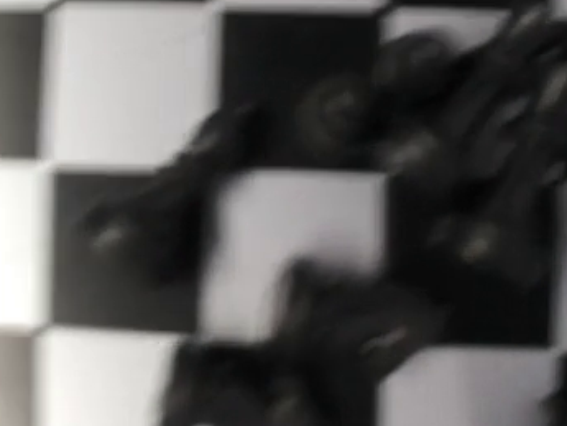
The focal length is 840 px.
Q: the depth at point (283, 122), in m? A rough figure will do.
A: Close to 0.15 meters.
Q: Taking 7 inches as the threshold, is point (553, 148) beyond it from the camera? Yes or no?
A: no
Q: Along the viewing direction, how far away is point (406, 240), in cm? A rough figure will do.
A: I'd estimate 15 centimeters.
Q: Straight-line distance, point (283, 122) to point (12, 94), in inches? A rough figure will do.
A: It's about 2 inches.
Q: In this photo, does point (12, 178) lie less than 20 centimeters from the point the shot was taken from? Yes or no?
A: yes
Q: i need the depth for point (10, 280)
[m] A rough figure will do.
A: Point (10, 280) sits about 0.16 meters away.
